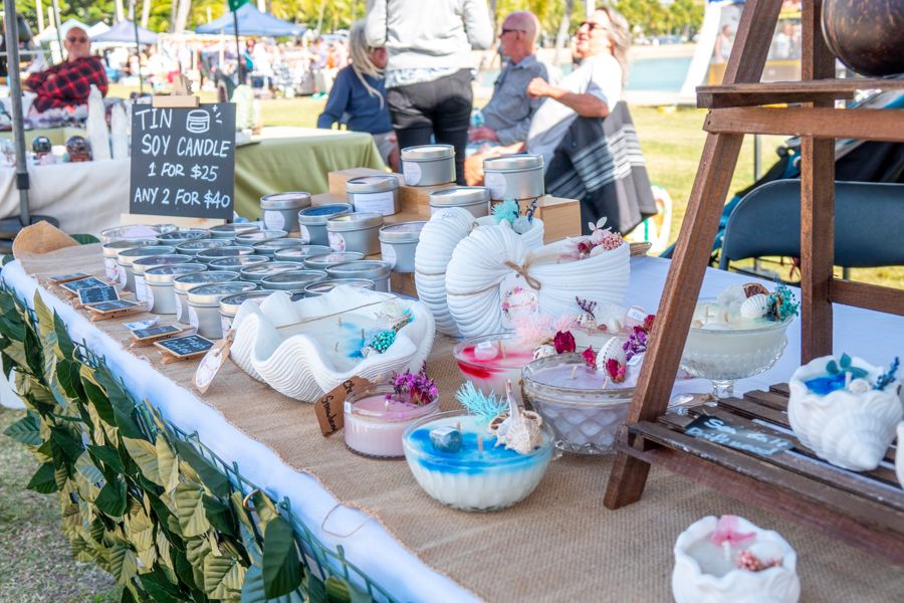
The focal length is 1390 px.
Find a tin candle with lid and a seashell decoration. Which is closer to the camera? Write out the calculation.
Tin candle with lid: at (211, 306), depth ≈ 167.2 cm
Seashell decoration: at (326, 340), depth ≈ 149.1 cm
Compare the depths: 149.1 < 167.2
Closer to the camera: seashell decoration
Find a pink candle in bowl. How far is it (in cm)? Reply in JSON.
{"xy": [382, 420], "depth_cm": 127.8}
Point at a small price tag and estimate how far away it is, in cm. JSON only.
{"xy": [336, 404], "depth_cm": 134.1}
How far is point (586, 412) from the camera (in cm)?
123.4
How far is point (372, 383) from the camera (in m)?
1.345
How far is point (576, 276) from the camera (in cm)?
148.1
